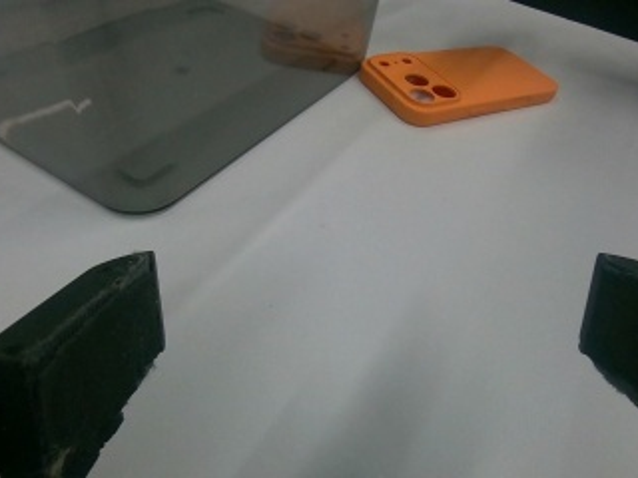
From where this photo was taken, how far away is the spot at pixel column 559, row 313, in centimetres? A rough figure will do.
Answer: 20 centimetres
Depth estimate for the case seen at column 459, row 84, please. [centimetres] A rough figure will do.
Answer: 30 centimetres
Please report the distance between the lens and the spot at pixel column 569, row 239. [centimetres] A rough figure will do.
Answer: 23 centimetres
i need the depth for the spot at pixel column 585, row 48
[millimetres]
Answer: 425 millimetres
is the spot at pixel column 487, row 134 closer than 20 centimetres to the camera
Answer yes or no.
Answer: No
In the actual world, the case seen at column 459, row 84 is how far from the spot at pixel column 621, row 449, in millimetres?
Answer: 239 millimetres
